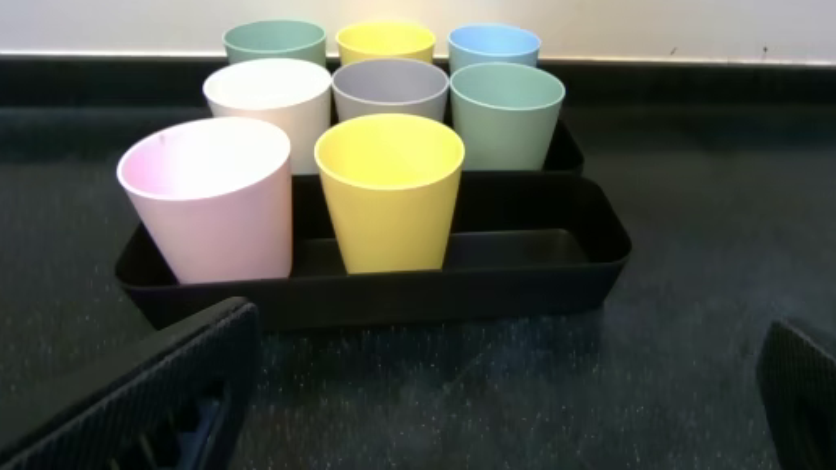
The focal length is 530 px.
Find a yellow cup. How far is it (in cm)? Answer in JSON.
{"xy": [388, 154], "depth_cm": 30.1}
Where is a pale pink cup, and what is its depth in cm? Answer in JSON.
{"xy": [204, 175], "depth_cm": 27.3}
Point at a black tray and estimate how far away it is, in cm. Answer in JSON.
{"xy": [538, 248], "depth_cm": 33.6}
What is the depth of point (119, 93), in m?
0.438
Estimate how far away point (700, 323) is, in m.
0.298
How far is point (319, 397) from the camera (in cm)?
24.3
